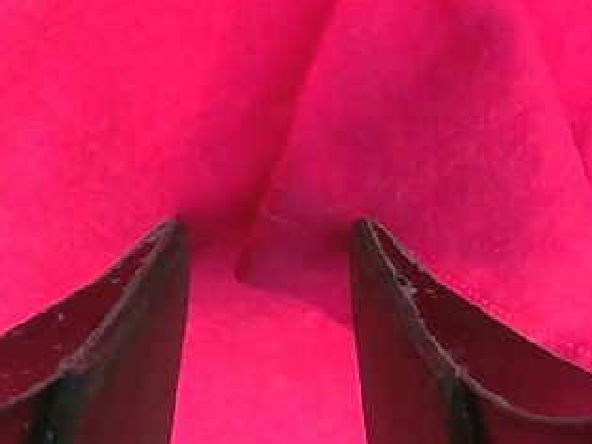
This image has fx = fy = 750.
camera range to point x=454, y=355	3.4 in
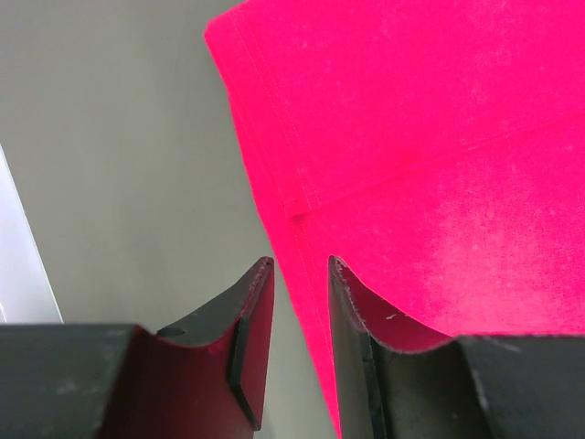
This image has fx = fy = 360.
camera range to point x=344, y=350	3.4 in
